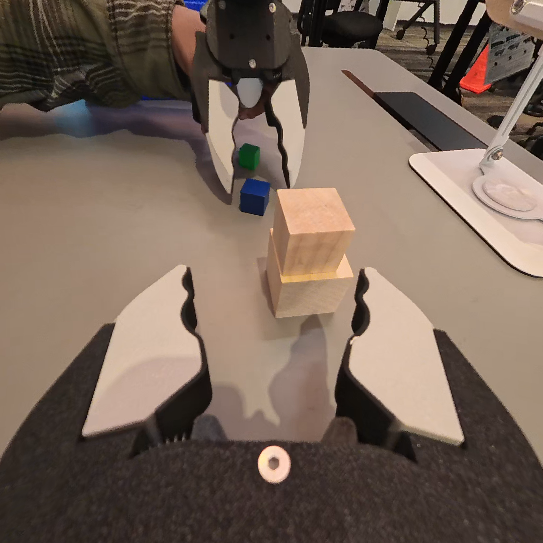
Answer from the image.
Do you think the orange cone located at (476,75) or the blue cube located at (255,197) is closer to the camera? -> Checking the orange cone located at (476,75) against the blue cube located at (255,197), the one with less depth is the blue cube.
When you look at this picture and think about how far things are from the camera, which would you say is nearer, pixel (245,32) or pixel (437,99)? -> Measured from the camera, the closer of pixel (245,32) and pixel (437,99) is pixel (245,32).
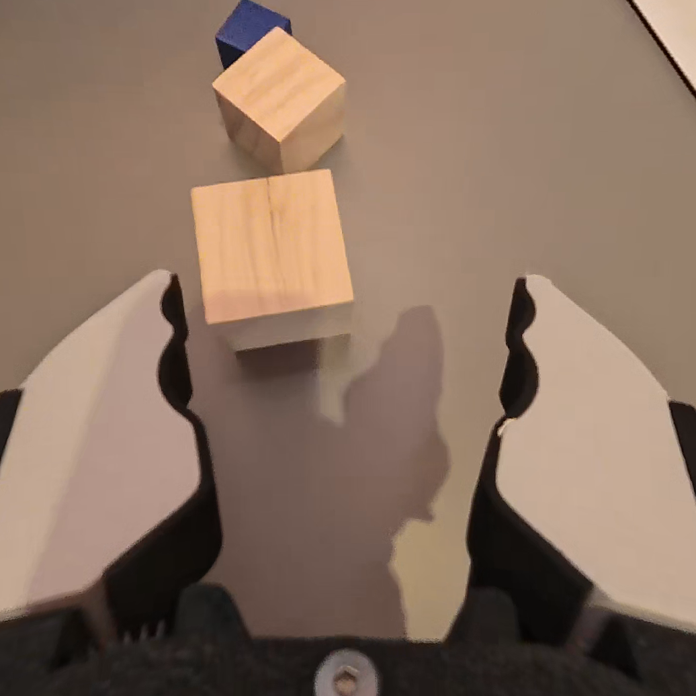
Do you think pixel (668,554) or the smaller plain cube located at (281,99) is closer to the camera? -> Checking pixel (668,554) against the smaller plain cube located at (281,99), the one with less depth is pixel (668,554).
When you look at this picture and think about how far things are from the camera, which would you say is nearer, the small blue cube located at (246,29) or the biggest plain wooden cube located at (273,256)? -> Measured from the camera, the closer of the small blue cube located at (246,29) and the biggest plain wooden cube located at (273,256) is the biggest plain wooden cube.
